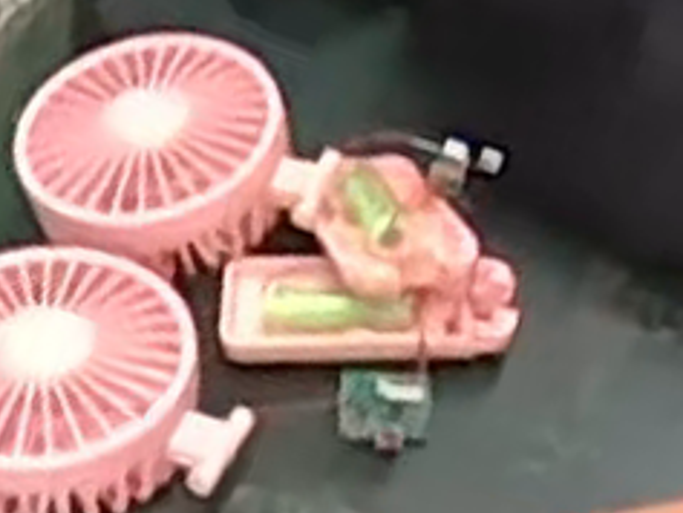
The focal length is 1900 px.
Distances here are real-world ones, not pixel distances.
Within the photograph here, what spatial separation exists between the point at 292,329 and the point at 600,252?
10.8 cm

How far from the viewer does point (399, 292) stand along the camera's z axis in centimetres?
61.3

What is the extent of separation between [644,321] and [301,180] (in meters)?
0.124

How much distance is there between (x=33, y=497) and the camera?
550mm

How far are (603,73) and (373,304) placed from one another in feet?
0.360

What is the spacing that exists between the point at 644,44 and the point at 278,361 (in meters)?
0.160

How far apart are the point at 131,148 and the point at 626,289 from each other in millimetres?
170

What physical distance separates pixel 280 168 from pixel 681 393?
0.497 ft

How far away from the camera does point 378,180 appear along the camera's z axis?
651 mm

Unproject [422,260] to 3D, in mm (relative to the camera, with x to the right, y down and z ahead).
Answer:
(26, 1, 612)

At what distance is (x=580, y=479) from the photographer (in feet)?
1.928

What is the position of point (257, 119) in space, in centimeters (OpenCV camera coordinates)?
(-2.7, -4.6, 64.2)

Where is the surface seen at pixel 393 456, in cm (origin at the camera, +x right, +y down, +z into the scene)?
(1.6, 6.2, 58.6)

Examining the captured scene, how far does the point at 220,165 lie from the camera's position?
2.046ft

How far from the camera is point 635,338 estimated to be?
2.065ft

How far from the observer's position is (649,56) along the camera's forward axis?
2.047 feet

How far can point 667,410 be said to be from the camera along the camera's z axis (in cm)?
61.2

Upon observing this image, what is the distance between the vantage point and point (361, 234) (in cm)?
62.5
